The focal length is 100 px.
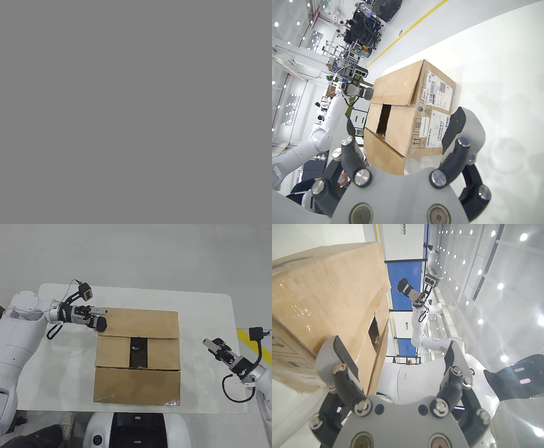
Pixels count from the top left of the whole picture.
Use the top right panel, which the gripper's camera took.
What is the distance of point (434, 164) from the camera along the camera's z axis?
0.328 m

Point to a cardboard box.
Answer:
[384,152]

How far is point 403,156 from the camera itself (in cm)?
23.2

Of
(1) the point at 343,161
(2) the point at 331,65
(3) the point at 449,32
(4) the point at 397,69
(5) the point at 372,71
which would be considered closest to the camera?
(1) the point at 343,161

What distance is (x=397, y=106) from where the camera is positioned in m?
0.277

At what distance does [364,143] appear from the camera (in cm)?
44.7

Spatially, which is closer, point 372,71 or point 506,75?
point 506,75

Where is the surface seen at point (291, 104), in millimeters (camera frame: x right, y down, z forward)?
(-5532, -103, 4670)

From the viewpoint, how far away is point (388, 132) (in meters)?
0.281

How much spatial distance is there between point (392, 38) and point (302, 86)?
5550mm

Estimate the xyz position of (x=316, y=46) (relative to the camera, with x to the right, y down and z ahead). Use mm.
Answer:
(-4712, -3262, 5203)

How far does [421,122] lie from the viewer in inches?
9.42

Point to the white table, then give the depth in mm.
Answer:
(495, 63), 247 mm

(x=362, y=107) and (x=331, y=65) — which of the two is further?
(x=331, y=65)

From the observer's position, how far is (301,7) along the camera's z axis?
3968 mm

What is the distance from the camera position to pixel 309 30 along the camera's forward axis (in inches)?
194.97

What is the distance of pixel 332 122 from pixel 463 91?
0.616m

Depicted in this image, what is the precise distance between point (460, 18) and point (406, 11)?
194.9 cm

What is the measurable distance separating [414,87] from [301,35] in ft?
26.220
